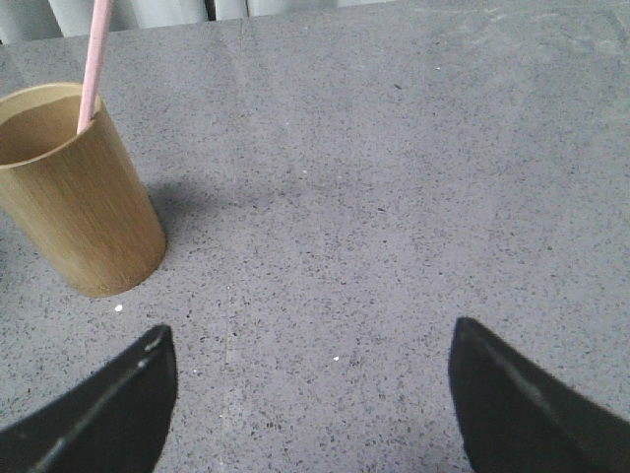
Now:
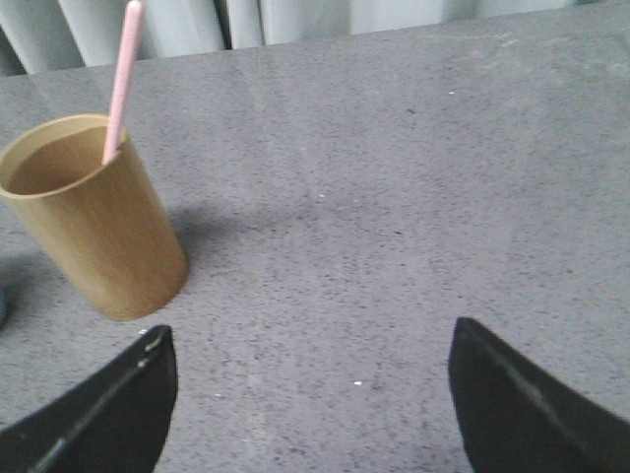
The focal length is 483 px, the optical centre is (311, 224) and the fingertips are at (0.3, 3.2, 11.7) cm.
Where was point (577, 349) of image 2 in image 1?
[553, 324]
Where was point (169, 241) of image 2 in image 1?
[147, 217]
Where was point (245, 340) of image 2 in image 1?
[224, 316]
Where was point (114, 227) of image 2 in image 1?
[89, 200]
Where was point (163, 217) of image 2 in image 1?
[141, 192]
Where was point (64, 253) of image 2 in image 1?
[36, 228]
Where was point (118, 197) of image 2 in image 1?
[93, 170]
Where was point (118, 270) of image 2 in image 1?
[94, 246]
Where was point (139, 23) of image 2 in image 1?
out of view
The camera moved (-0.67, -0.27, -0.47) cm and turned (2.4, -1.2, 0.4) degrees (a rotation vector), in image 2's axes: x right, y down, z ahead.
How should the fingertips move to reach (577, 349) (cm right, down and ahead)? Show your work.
In image 1: (553, 324)
Lens distortion: small
Without the rotation = (553, 324) rotated by (-2.4, 1.2, -0.4) degrees = (569, 345)
Parallax in x = 569 − 577 = -8 px, too small to triangulate
Estimated depth ≈ 31.1 cm
Right of the camera ≈ 16.9 cm
Down from the camera ≈ 7.9 cm
From the fingertips = (right, down, depth) − fingertips = (16.9, 7.9, 31.1) − (0.3, 3.2, 11.7) = (16.6, 4.7, 19.4) cm
Would closing now pinch that exact spot? no
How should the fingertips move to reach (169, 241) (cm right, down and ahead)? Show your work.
In image 1: (147, 217)
Lens distortion: small
Without the rotation = (147, 217) rotated by (-2.4, 1.2, -0.4) degrees = (158, 238)
Parallax in x = 158 − 169 = -11 px
Pixels from centre = 158 − 311 = -153 px
Depth = (focal length × move right − pixels from centre × move ahead) / parallax = (483 × (-0.67) − (-153) × (-0.47)) / (-11) = (-323.61 − 71.91) / (-11) = -395.52 / (-11) = 36.0 cm
Right of the camera = (x − centre x) × depth / focal length = (169 − 311) × 36.0 / 483 = -10.6 cm
Down from the camera = (y − centre y) × depth / focal length = (241 − 224) × 36.0 / 483 = 1.3 cm
From the fingertips = (right, down, depth) − fingertips = (-10.6, 1.3, 36.0) − (0.3, 3.2, 11.7) = (-10.9, -1.9, 24.3) cm
Would closing now pinch that exact spot? no
